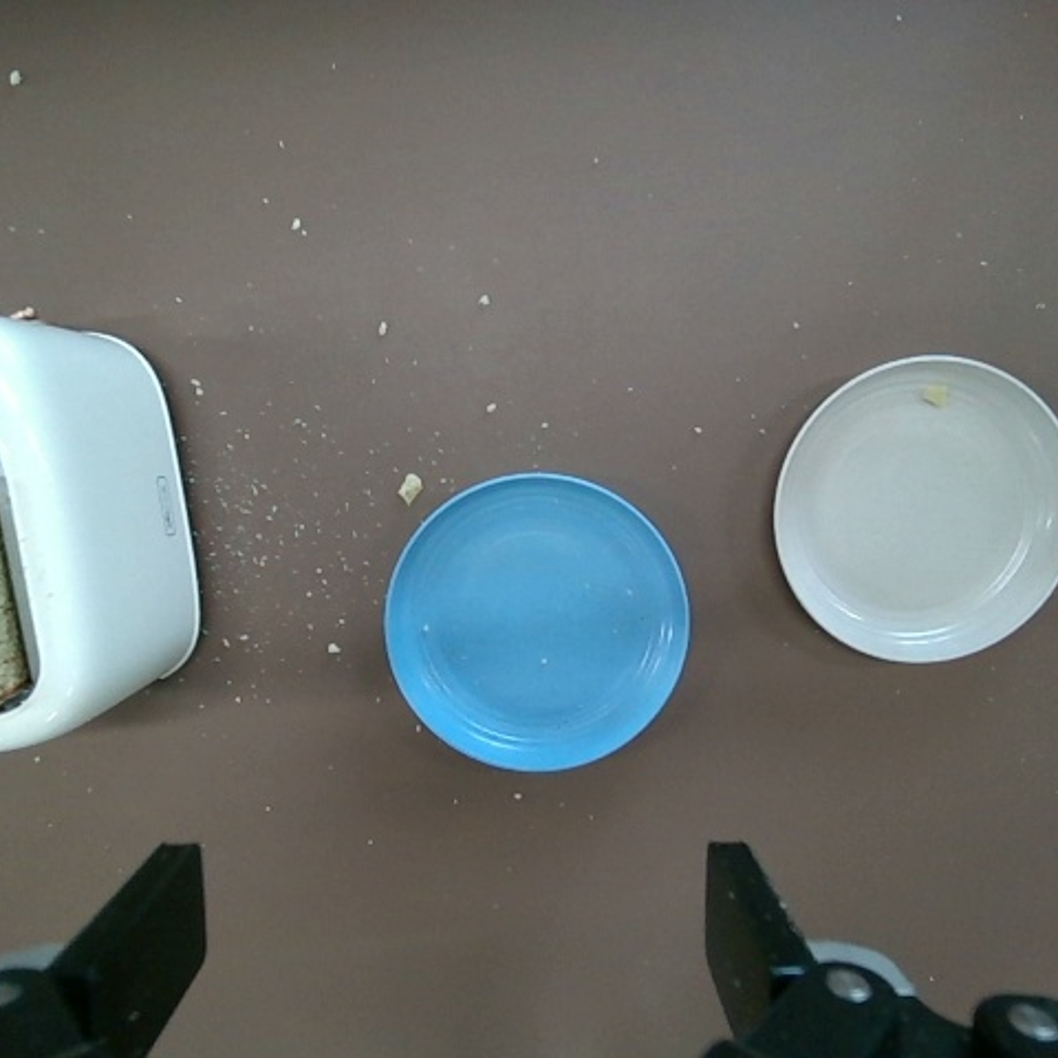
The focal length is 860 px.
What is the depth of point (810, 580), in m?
0.558
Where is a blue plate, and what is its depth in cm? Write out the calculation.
Location: (541, 622)
Edges: (384, 623), (691, 623)
Apparent span = 691 - 384 = 307 px
Real span ≈ 19.9 cm
Depth = focal length × real span / apparent span = 860 × 19.9 / 307 = 55.7 cm
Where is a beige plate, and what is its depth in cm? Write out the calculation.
Location: (929, 508)
Edges: (844, 384), (1010, 633)
Apparent span = √((1010 - 844)² + (633 - 384)²) = 299 px
Real span ≈ 19.8 cm
Depth = focal length × real span / apparent span = 860 × 19.8 / 299 = 56.9 cm
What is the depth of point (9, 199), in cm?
54.9
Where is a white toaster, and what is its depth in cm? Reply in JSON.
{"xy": [84, 508], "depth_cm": 43.5}
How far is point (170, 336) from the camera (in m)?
0.558
